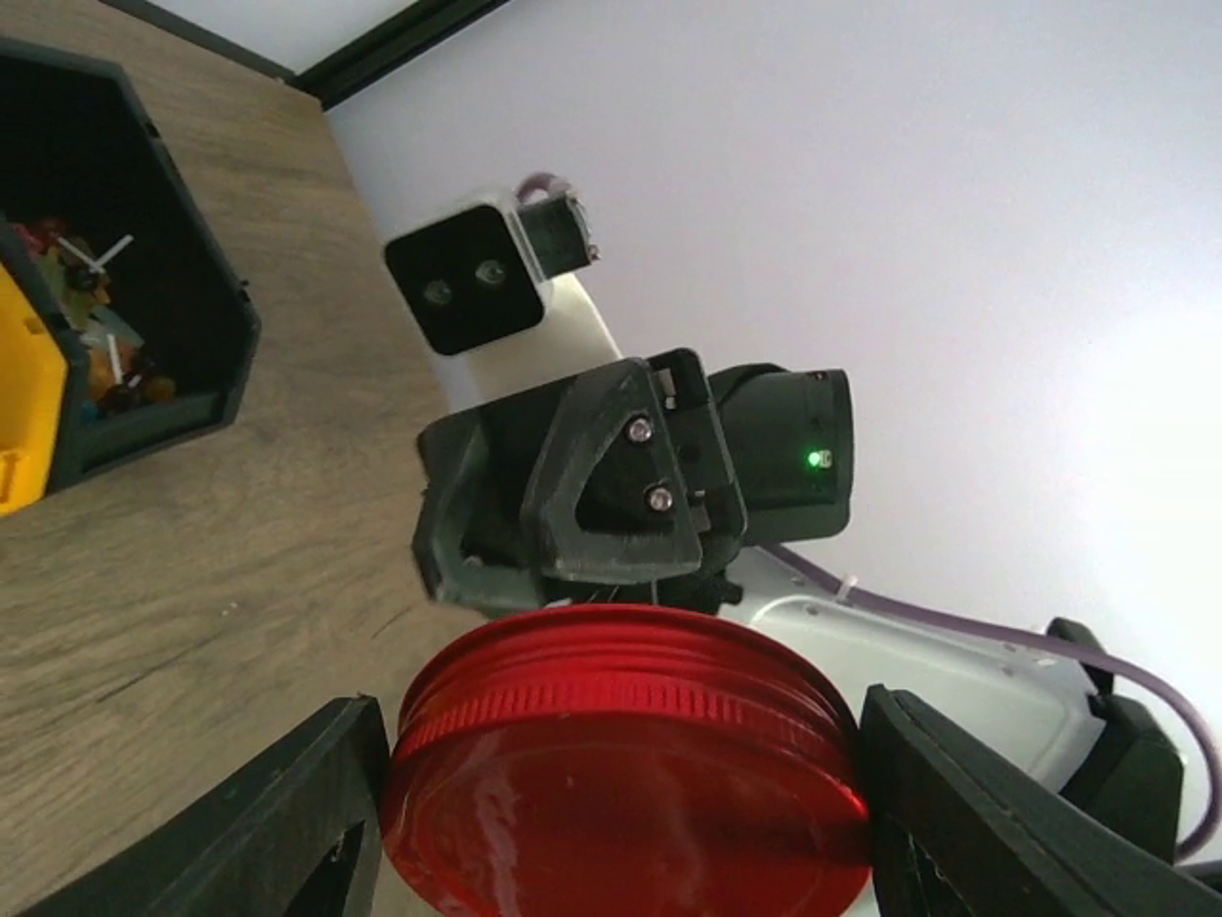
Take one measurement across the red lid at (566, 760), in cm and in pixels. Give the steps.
Real size ≈ 5.1 cm
Endpoints: (392, 760), (854, 760)
Size in the image = 854 − 392 = 462 px
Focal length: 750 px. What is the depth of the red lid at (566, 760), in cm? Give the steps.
Depth = focal length × real size / size in the image = 750 × 5.1 / 462 = 8.3 cm
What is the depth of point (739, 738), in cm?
7.4
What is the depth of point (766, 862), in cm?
8.4
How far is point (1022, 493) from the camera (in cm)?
67.2
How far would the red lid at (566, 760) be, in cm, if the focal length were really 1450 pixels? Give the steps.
Depth = focal length × real size / size in the image = 1450 × 5.1 / 462 = 16.0 cm
